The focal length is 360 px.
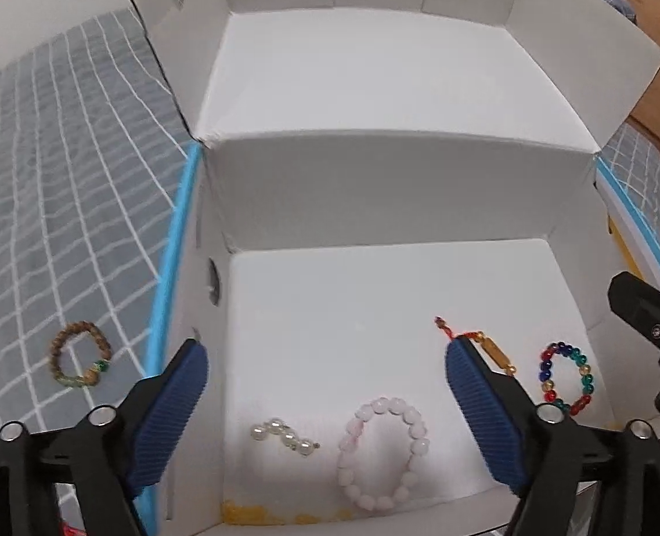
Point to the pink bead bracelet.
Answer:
(382, 454)

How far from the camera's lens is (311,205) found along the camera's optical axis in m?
0.266

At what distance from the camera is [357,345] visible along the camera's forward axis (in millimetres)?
260

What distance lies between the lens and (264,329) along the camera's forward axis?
0.863 ft

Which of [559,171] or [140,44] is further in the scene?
[140,44]

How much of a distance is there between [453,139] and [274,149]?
0.404 ft

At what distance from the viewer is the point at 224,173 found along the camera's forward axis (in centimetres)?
23.1

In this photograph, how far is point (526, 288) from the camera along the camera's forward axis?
298 mm

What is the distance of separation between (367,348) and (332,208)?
0.357ft

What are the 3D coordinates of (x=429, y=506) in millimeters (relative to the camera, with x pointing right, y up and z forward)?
(67, -161, 194)

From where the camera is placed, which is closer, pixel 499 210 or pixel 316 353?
pixel 316 353

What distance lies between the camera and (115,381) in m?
0.218

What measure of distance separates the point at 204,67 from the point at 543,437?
11.23 inches

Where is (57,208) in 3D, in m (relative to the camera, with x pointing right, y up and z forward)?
(-0.322, 0.067, 0.329)

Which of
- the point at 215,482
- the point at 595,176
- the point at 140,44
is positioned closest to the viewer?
the point at 215,482

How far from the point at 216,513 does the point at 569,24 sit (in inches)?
19.69

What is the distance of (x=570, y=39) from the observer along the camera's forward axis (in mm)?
238

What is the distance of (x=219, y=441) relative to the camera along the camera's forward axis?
20.3cm
